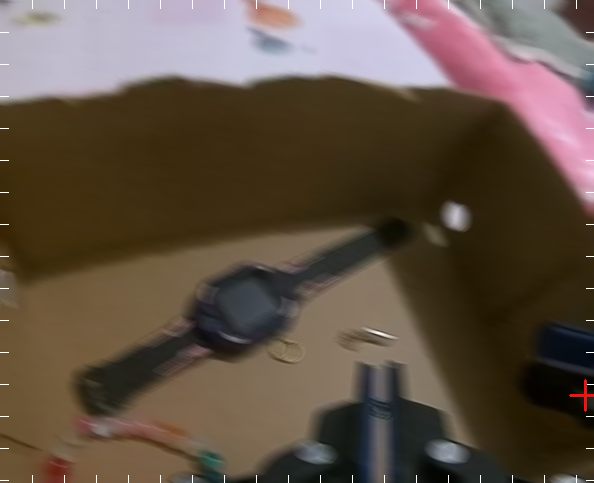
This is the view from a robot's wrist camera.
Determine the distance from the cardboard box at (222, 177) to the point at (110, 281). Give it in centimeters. Roughly 8.5 centimetres.
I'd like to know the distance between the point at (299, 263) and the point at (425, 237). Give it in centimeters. About 10.5 centimetres apart.
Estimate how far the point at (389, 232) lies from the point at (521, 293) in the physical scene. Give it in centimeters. Around 9.9 centimetres, point to point.
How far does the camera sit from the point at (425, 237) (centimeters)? Roughly 28.1 centimetres from the viewpoint.
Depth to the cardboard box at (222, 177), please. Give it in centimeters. The camera is 20.0 centimetres from the cardboard box at (222, 177).
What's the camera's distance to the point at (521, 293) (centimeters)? The camera is 21.9 centimetres from the point at (521, 293).
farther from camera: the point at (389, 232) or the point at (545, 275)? The point at (389, 232) is the farther one.
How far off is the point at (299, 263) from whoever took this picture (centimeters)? That's 23.4 centimetres.
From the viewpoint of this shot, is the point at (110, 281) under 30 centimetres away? Yes.
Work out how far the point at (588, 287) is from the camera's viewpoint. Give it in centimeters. The point at (588, 287) sits about 17.2 centimetres away.
